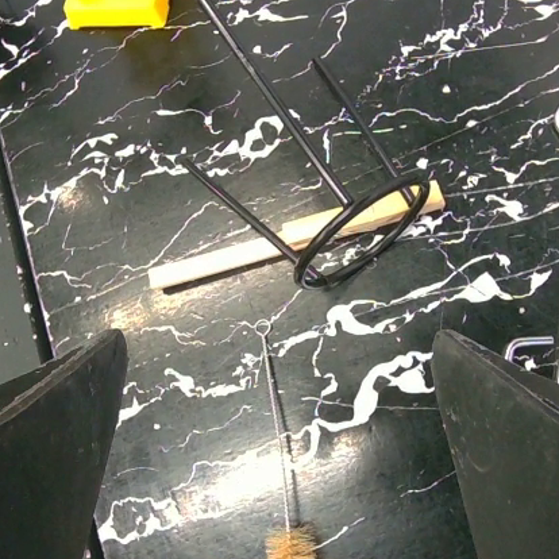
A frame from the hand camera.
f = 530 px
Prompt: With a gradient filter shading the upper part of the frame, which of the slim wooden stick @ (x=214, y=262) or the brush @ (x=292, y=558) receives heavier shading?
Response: the slim wooden stick

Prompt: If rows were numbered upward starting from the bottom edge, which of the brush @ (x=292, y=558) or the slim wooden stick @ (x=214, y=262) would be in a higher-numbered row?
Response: the slim wooden stick

